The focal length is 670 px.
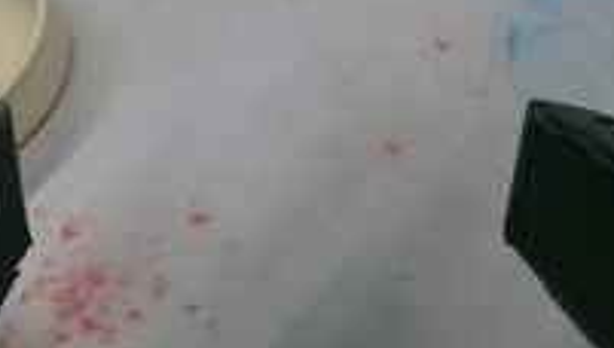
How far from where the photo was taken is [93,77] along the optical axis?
0.17 meters

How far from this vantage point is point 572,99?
14.9cm

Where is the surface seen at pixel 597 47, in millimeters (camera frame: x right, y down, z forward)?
(63, -28, 153)

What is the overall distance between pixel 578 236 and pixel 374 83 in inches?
2.98

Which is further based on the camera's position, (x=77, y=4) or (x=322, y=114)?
(x=77, y=4)

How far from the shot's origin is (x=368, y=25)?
0.17 meters

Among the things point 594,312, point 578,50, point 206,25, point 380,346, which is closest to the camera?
point 594,312

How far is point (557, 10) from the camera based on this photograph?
159mm

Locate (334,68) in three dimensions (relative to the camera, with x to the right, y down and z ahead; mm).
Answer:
(6, -25, 163)

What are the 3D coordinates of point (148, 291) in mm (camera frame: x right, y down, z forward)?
(-36, 26, 145)

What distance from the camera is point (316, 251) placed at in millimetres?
143

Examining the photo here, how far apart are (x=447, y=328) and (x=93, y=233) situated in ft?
0.27

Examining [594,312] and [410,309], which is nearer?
[594,312]

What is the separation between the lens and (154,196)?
0.15 m

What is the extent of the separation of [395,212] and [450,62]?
0.04 m

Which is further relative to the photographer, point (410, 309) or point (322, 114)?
point (322, 114)

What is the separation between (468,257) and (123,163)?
0.274 ft

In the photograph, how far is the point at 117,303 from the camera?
0.475 ft

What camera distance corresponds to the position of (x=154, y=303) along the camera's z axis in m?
0.14

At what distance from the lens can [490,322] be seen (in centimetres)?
13.1

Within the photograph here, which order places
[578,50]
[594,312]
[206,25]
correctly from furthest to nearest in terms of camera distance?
[206,25] → [578,50] → [594,312]

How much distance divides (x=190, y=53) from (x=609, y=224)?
116mm

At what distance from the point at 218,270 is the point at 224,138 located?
0.03 meters
